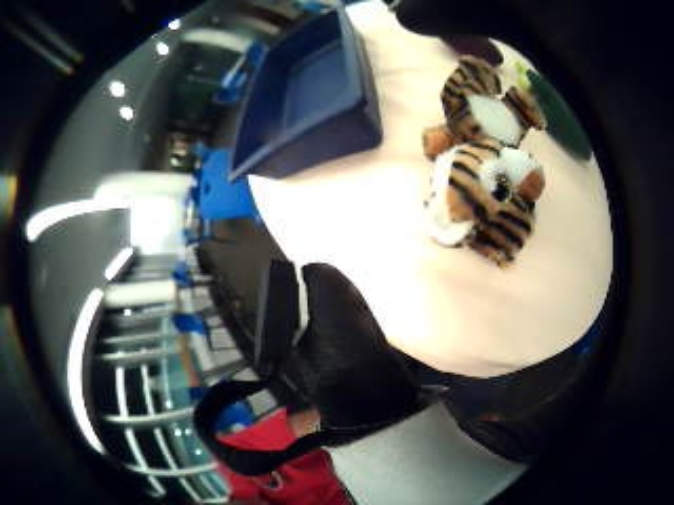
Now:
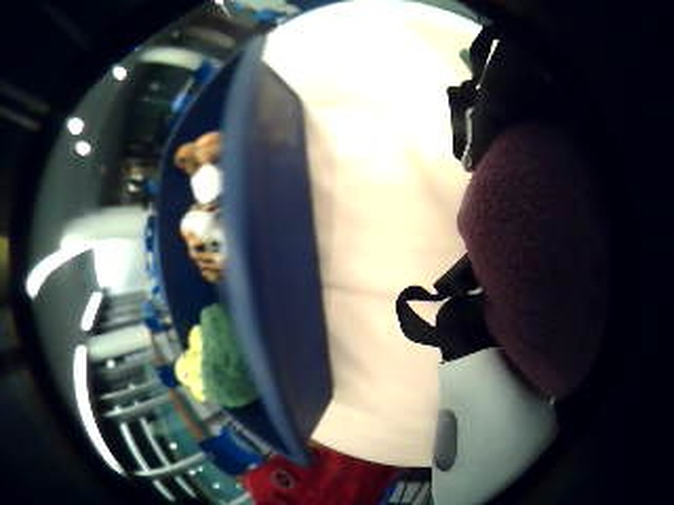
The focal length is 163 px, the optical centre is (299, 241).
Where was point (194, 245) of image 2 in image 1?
moved
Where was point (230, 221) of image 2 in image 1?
moved
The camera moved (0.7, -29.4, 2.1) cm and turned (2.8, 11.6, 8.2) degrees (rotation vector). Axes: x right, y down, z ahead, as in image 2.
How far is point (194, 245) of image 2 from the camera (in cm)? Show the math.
Match in image 1: it moved, so can't triangulate
Depth by eye ≈ 14.4 cm
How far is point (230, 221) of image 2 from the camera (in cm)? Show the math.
Match in image 1: it moved, so can't triangulate
Depth by eye ≈ 7.5 cm
